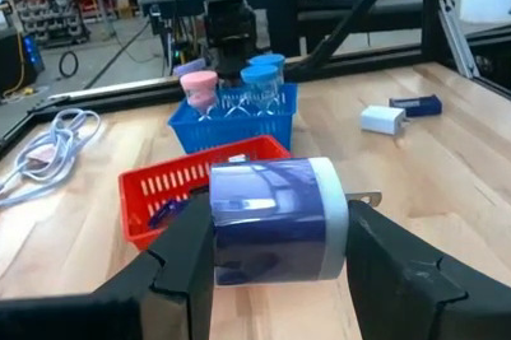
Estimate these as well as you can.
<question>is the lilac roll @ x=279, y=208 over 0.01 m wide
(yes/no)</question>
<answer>yes</answer>
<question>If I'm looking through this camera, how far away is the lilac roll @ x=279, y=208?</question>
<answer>0.098 m</answer>
